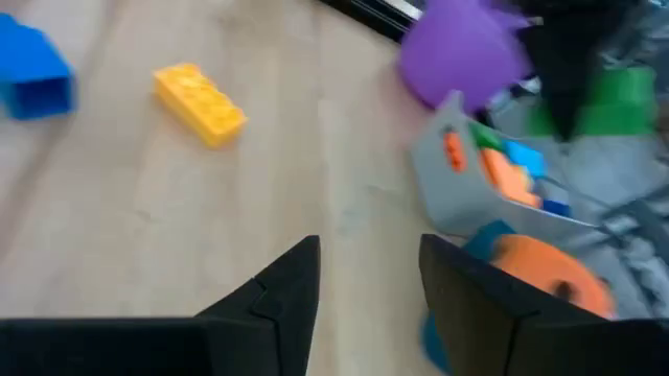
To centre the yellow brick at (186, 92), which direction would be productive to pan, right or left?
Left
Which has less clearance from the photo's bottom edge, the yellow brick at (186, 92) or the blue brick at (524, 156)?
The blue brick
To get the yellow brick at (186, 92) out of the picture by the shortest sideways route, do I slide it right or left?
Left
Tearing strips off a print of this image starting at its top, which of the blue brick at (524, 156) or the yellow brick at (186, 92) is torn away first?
The yellow brick
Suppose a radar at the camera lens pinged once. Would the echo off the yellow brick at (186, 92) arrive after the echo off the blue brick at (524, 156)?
No
